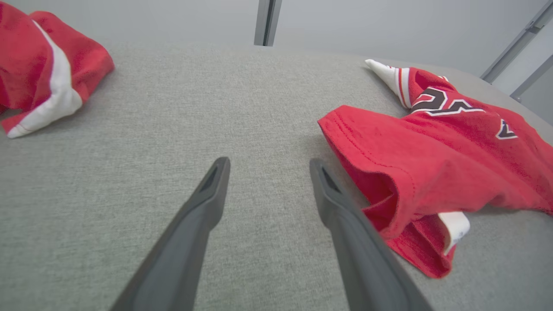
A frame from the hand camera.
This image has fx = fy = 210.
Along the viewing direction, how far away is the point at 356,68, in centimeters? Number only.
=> 36
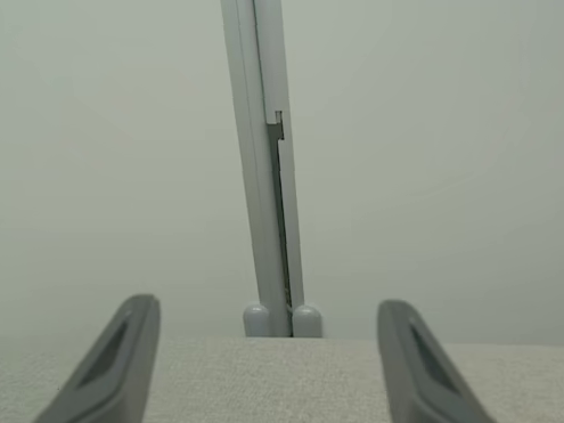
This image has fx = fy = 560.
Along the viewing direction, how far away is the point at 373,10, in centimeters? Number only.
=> 64
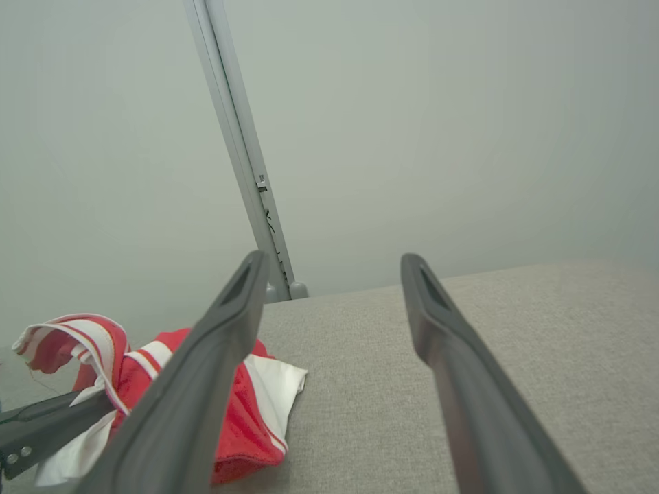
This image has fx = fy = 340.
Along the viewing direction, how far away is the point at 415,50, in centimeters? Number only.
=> 60
